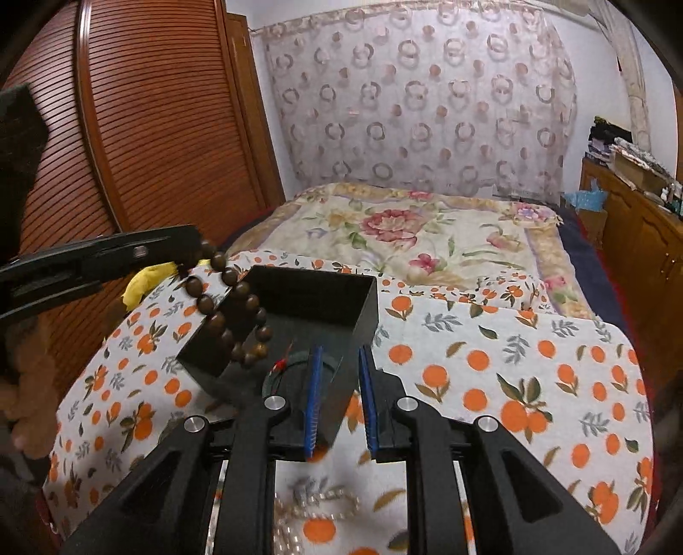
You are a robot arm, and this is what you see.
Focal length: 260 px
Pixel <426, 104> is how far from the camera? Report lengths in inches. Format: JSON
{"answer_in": 55.8}
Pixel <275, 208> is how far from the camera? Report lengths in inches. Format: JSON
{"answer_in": 51.2}
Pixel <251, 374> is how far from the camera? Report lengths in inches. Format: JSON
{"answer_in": 8.8}
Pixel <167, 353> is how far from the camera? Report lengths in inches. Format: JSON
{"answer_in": 10.1}
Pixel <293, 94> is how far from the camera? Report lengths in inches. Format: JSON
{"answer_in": 64.7}
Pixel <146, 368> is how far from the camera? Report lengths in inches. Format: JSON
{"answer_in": 9.4}
